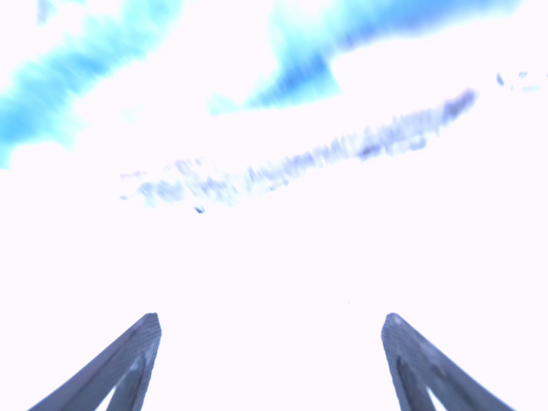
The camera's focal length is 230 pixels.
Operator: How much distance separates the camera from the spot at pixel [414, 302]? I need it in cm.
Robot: Roughly 18.6 centimetres.
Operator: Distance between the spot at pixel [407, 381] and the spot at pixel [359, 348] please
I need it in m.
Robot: Roughly 0.110 metres.
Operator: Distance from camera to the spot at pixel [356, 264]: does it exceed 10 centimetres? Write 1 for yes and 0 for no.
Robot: 1
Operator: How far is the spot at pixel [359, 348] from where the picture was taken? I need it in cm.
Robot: Roughly 18.4 centimetres.
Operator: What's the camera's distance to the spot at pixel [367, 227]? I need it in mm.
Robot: Roughly 215 millimetres.
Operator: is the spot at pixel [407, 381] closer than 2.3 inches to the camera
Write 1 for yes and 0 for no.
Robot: 0
